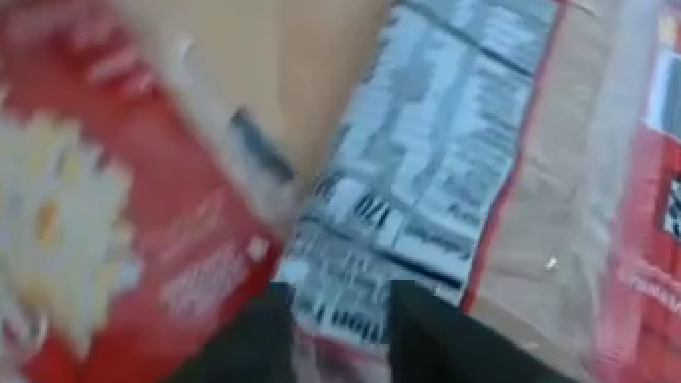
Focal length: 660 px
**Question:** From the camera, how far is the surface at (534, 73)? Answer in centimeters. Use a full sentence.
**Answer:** The depth of the surface at (534, 73) is 16.1 centimeters.

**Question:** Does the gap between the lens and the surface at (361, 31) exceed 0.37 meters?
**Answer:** No.

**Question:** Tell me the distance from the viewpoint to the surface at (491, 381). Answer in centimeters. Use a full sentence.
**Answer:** The estimated depth of the surface at (491, 381) from the camera is 7.1 centimeters.

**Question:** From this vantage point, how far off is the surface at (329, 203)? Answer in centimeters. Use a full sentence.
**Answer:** The camera sees the surface at (329, 203) at a depth of 13.2 centimeters.

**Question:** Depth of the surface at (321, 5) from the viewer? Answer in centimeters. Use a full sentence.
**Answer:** Looking through the camera, the surface at (321, 5) is about 17.2 centimeters away.

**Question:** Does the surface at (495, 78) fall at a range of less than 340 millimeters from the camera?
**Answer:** Yes.

